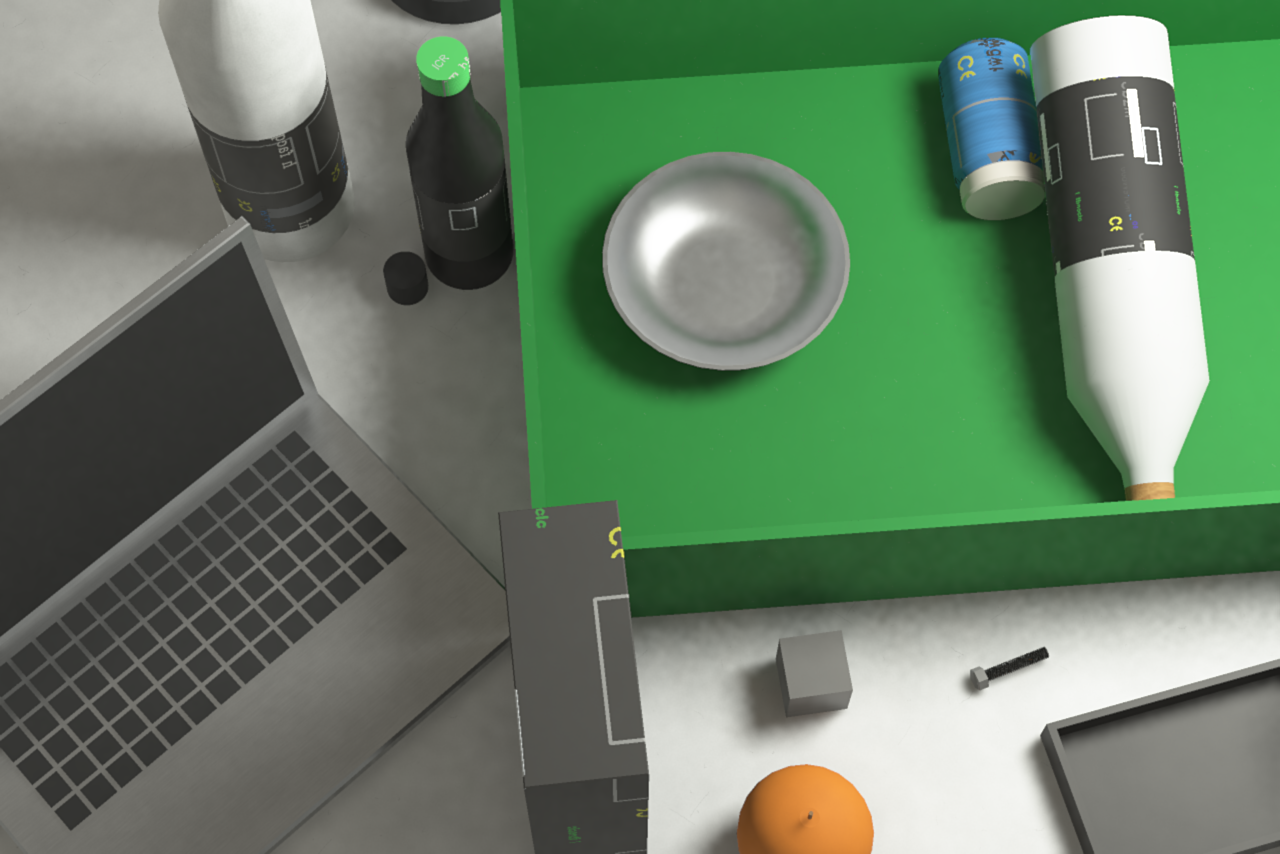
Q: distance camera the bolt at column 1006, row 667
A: Roughly 1.37 meters.
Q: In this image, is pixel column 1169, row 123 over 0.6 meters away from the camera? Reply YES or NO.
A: YES.
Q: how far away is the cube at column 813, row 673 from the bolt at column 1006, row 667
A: Roughly 0.13 meters.
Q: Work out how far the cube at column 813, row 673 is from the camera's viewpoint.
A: Roughly 1.33 meters.
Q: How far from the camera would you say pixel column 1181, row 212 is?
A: Roughly 1.40 meters.
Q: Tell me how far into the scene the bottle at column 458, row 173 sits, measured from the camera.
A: Roughly 1.35 meters.
